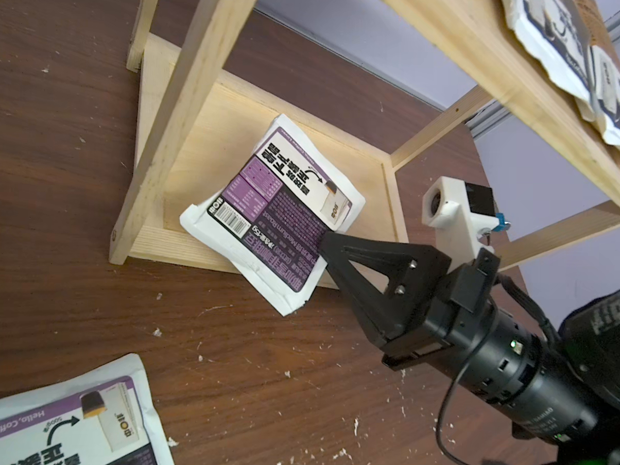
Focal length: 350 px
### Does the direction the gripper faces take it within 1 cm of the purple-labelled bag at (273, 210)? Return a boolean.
False

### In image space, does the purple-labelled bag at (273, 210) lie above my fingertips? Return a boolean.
True.

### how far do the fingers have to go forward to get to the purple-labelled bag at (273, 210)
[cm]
About 15.8 cm along the axis.

